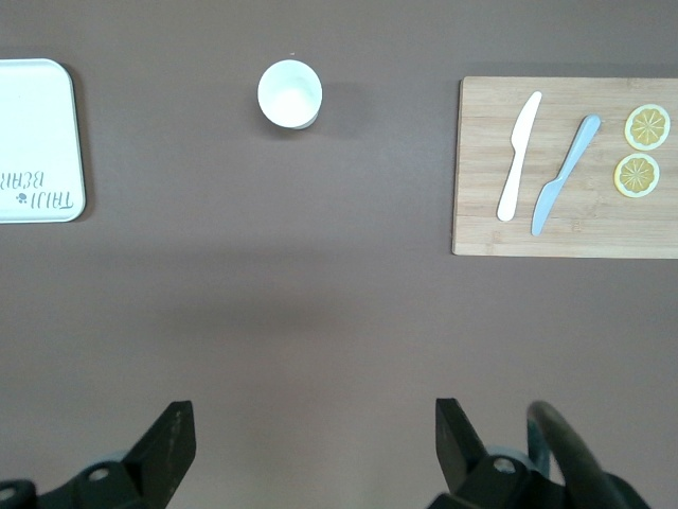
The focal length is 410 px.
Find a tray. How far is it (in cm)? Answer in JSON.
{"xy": [37, 138], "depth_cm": 57.6}
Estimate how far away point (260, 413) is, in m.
0.63
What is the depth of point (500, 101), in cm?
54.3
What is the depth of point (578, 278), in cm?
58.5
